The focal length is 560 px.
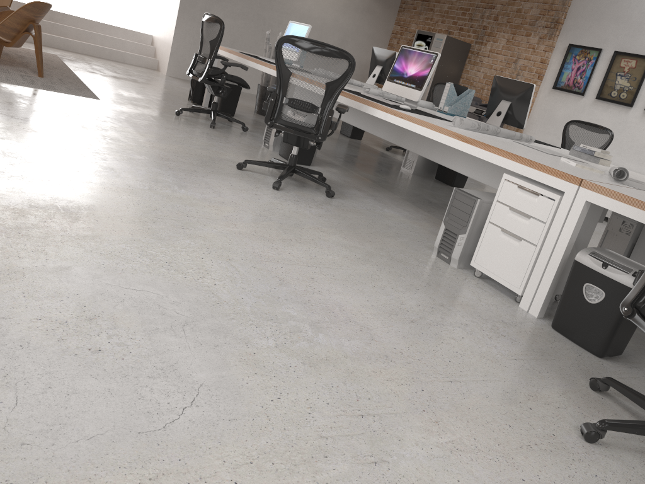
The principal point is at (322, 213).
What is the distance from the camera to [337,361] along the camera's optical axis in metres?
2.01

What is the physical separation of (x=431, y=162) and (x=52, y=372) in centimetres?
541

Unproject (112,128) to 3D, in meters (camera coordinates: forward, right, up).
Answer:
(4.52, -1.70, 0.69)

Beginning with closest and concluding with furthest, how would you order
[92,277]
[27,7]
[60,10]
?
[92,277], [27,7], [60,10]

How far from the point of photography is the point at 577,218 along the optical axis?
284 centimetres

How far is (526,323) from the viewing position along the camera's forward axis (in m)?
2.87

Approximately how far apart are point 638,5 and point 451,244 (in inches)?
228

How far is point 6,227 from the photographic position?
2.30 m

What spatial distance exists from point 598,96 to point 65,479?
797 cm

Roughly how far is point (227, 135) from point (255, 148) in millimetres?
436

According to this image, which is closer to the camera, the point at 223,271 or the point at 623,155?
the point at 223,271

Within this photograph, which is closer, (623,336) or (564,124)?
(623,336)

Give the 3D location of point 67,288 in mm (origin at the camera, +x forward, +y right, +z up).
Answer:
(1981, -907, -265)

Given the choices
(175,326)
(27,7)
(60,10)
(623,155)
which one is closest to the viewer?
(175,326)

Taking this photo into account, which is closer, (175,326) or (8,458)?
(8,458)

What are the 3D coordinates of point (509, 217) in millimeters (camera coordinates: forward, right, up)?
(3175, 1063, -19)

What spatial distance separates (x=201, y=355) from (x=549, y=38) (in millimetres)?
7988

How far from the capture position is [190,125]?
18.2ft

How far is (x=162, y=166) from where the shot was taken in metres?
3.85

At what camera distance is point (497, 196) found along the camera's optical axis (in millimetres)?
3248

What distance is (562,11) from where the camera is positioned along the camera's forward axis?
8.05m

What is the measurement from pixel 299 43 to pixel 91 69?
15.1 ft

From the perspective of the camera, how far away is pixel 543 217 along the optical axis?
3.00m
